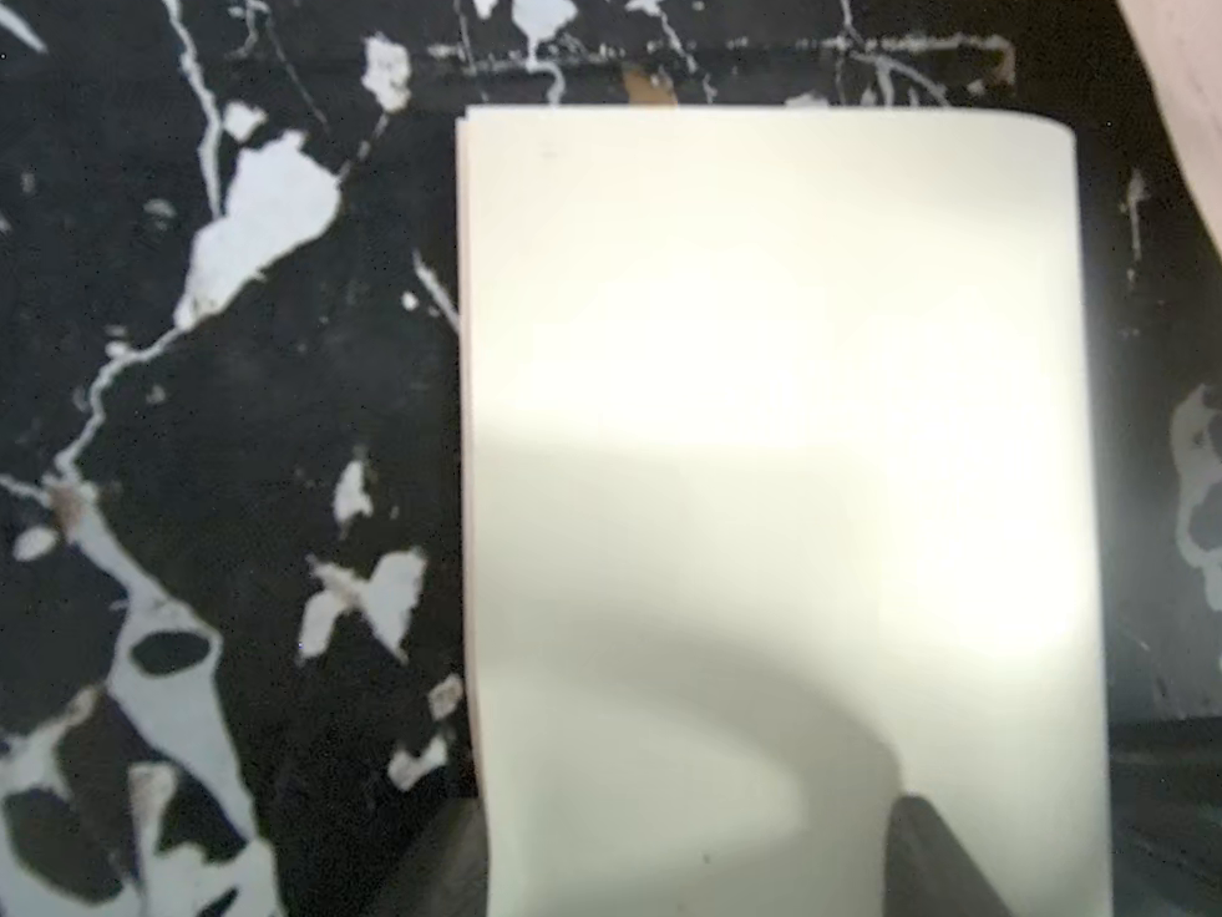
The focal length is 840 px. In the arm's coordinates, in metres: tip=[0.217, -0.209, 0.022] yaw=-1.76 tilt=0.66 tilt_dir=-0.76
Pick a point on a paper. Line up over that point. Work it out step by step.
Paper: at (779, 548)
Going straight down, the gripper lands at: (688, 840)
Error right in the picture ≈ 0.010 m
Error up in the picture ≈ 0.031 m
Picture right, in the arm's axes = (cos(yaw), sin(yaw)) = (cos(-1.76), sin(-1.76)) = (-0.188, -0.982)
Picture up, in the arm's axes = (-sin(yaw), cos(yaw)) = (0.982, -0.188)
Move = error right × picture right + error up × picture up = 0.010 × (-0.188, -0.982) + 0.031 × (0.982, -0.188) = (0.029, -0.016) m
New position = tip + move = (0.217, -0.209) + (0.029, -0.016) = (0.246, -0.225) m
Distance to move = √(0.029² + (-0.016)²) = 0.033 m
Lined up before the move (within 0.02 m)? 0.033 ≥ 0.02, so no
